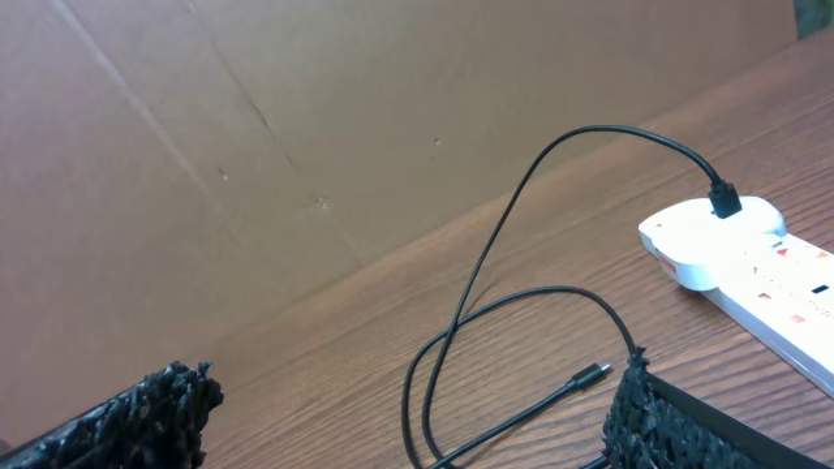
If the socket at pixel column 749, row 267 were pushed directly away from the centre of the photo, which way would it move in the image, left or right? right
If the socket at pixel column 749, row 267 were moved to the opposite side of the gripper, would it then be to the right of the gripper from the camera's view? no
